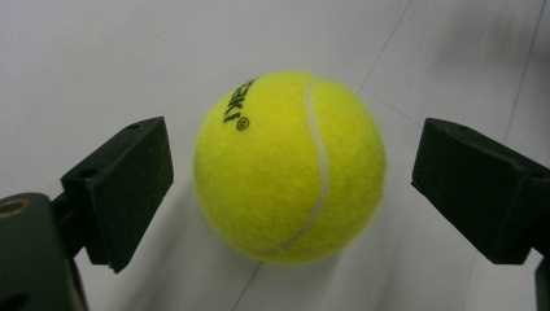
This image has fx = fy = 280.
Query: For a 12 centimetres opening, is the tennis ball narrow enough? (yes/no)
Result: Yes
